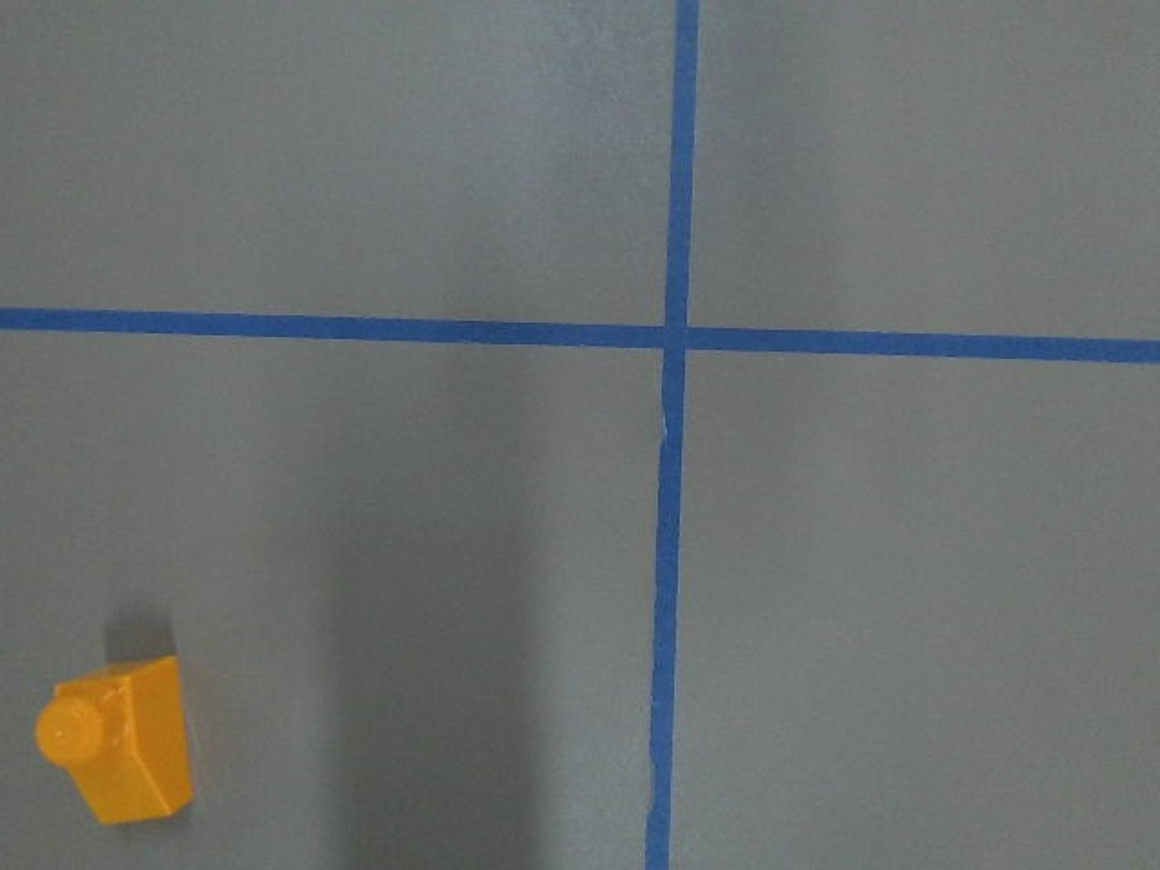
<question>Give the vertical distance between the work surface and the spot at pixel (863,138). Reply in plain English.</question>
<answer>Relative to the work surface, the height of the spot at pixel (863,138) is 0.0 centimetres.</answer>
